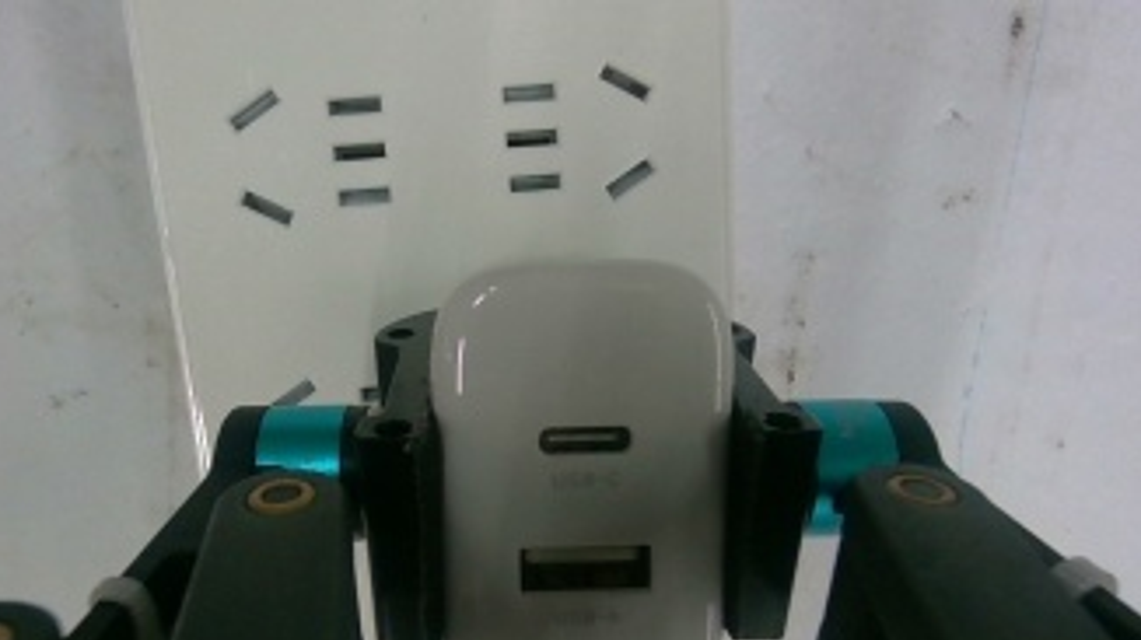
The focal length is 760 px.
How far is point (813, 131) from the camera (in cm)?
14.3
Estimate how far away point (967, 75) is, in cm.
14.3
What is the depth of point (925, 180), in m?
0.15
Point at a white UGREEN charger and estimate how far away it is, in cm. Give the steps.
Pixel: (582, 358)
Endpoints: (446, 500), (722, 500)
Span in pixels = 722 - 446 = 276 px
True span ≈ 3.1 cm
Depth = focal length * true span / span in pixels = 760 * 3.1 / 276 = 8.5 cm
